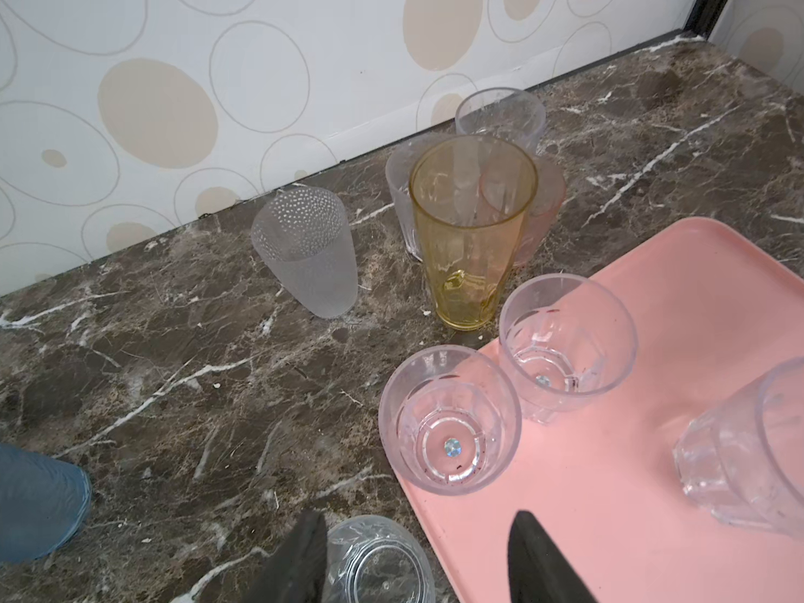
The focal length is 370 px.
**Question:** If the wrist camera were aimed at the tall amber-yellow translucent tumbler located at 465,256, which way should it pan to aim at the frosted whitish dimpled tumbler located at 302,232, right or left?
**Answer:** left

**Question:** Which direction, left or right, in the image should the frosted whitish dimpled tumbler located at 302,232 be carried to place it onto the tall amber-yellow translucent tumbler located at 465,256?
**Answer:** right

